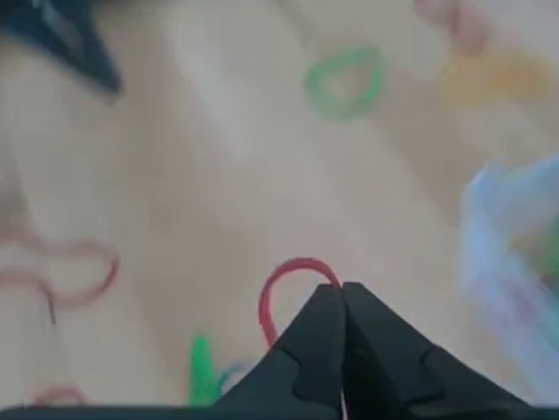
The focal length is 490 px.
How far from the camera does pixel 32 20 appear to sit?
0.692 feet

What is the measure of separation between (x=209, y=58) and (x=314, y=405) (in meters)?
0.378

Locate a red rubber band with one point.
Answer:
(290, 288)

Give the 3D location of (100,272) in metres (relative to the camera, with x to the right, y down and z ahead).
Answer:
(-0.111, 0.039, 0.307)

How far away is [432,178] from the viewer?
31.9 centimetres

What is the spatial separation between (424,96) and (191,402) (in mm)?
259

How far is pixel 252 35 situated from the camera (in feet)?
1.350

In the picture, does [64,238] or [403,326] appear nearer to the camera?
[403,326]

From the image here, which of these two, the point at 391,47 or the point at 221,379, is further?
the point at 391,47

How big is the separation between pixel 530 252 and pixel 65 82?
36.3 centimetres

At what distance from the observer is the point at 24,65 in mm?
420

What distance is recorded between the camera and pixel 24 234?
0.328 metres

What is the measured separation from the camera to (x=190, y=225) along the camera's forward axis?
31.9cm

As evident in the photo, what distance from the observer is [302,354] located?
0.233 ft

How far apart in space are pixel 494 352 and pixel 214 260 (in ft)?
0.551

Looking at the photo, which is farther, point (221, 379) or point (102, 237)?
point (102, 237)

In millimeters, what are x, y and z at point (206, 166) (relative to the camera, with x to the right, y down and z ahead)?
(-50, -30, 343)

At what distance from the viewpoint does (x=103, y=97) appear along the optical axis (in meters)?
0.389
